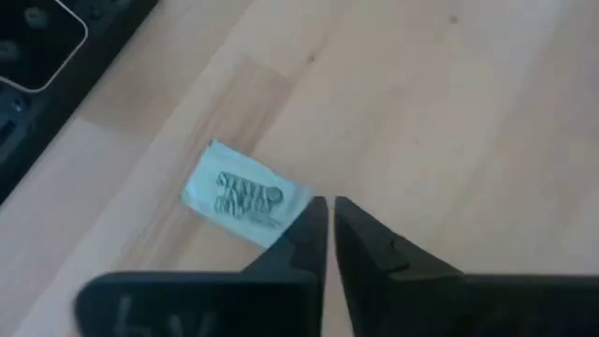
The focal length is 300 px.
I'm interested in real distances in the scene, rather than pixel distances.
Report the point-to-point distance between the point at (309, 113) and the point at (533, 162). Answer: The point at (309, 113) and the point at (533, 162) sit about 10.6 cm from each other.
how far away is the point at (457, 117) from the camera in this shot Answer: The camera depth at the point at (457, 117) is 14.4 cm.
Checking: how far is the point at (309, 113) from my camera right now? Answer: The point at (309, 113) has a depth from the camera of 14.9 cm.
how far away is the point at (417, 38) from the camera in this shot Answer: The point at (417, 38) sits 15.2 cm from the camera.
